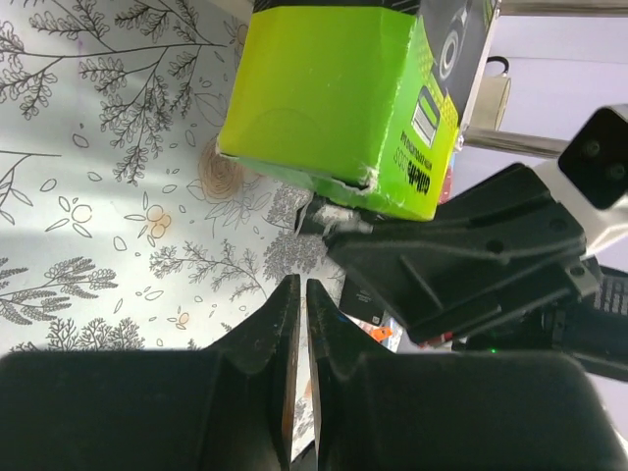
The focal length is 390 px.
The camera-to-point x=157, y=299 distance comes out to 0.207 m.
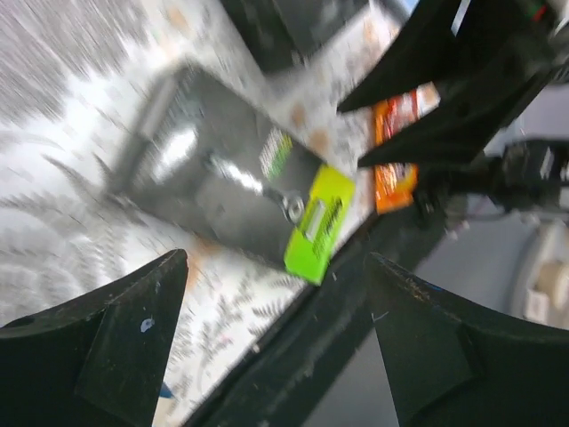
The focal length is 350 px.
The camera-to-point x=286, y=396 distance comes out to 0.381 m.
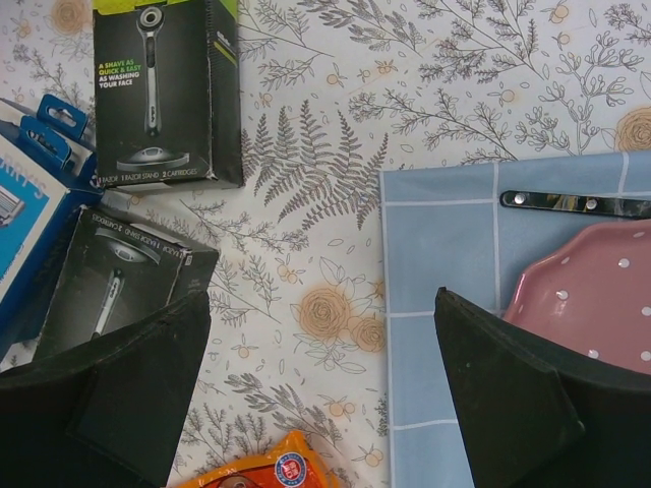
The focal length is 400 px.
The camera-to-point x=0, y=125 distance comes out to 0.312 m.
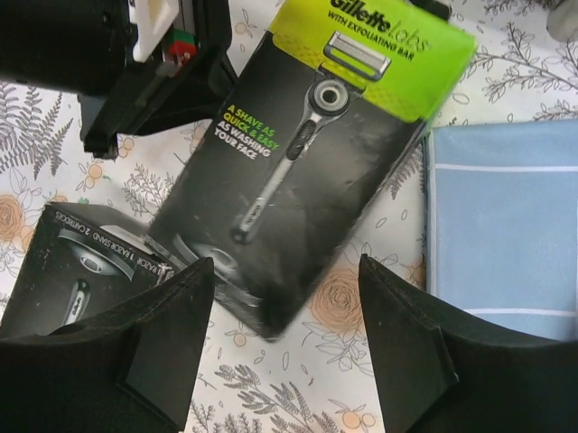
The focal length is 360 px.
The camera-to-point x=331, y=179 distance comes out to 0.180 m.
